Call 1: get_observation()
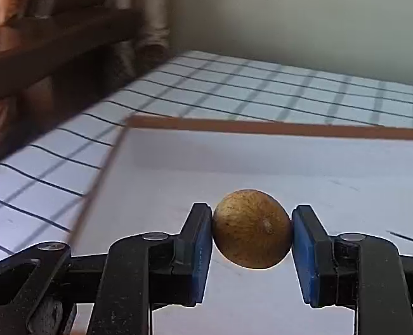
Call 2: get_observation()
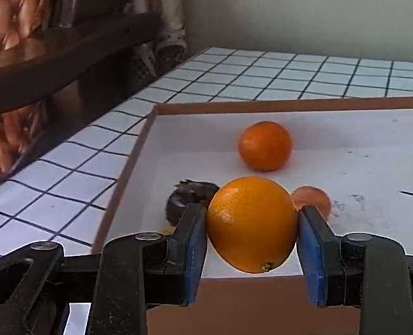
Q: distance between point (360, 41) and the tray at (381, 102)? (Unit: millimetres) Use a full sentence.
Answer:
The Euclidean distance from point (360, 41) to the tray at (381, 102) measures 330 millimeters.
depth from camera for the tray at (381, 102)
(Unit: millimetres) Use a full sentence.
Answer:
Seen from the camera, the tray at (381, 102) lies at a depth of 389 millimeters.
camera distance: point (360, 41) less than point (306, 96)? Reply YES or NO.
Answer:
NO.
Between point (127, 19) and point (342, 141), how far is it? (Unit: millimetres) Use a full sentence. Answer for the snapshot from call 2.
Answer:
The real-world distance between point (342, 141) and point (127, 19) is approximately 382 millimeters.
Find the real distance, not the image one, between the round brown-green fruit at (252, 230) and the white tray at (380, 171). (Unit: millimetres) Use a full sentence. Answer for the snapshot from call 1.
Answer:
A string stretched from the round brown-green fruit at (252, 230) to the white tray at (380, 171) would measure 273 millimeters.
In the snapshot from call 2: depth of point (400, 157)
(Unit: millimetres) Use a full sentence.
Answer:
The camera is separated from point (400, 157) by 381 millimeters.
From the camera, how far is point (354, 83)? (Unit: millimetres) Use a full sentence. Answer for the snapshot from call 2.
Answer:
The camera's distance to point (354, 83) comes out to 559 millimeters.
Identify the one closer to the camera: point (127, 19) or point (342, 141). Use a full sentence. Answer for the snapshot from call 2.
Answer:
Of point (127, 19) and point (342, 141), the shallower in depth is point (342, 141).
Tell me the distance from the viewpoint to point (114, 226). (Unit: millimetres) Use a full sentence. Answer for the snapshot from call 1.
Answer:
Point (114, 226) appears at a camera distance of 303 millimeters.
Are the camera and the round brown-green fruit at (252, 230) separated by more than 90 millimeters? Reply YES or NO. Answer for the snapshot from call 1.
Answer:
YES.
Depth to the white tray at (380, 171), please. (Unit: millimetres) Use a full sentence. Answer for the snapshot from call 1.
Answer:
The camera's distance to the white tray at (380, 171) comes out to 374 millimeters.
